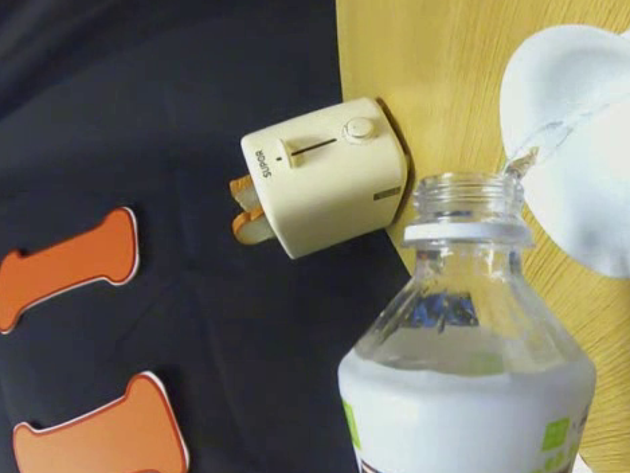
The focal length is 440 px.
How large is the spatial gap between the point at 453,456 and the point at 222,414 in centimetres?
50.2

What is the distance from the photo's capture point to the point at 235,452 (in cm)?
47.5

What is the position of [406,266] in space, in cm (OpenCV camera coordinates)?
(12.6, 4.7, 58.6)

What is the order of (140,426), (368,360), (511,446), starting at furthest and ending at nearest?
(140,426)
(368,360)
(511,446)

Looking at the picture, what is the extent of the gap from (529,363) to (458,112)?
0.948 feet

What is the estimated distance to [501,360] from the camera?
0.224 ft

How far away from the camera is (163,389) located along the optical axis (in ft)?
1.66

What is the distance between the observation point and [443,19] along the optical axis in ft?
0.93

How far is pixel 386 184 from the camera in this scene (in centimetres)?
45.0

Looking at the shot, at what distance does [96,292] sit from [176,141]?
0.832 feet

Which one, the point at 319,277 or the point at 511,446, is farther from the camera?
the point at 319,277

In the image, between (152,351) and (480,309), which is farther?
(152,351)

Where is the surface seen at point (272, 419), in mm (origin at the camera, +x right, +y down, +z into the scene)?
(-66, 251, 495)

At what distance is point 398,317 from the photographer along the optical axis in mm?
87

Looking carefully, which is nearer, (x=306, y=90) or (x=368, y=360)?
(x=368, y=360)

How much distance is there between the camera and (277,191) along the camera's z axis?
0.43m

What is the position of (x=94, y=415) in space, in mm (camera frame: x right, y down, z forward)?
(-322, 236, 487)

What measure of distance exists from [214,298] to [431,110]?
366mm

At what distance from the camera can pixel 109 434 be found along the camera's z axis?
0.48 metres

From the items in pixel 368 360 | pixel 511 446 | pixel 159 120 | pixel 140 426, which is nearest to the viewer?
pixel 511 446

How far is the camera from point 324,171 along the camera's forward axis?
17.16 inches

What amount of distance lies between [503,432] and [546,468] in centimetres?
1.6

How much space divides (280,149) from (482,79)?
0.746 feet
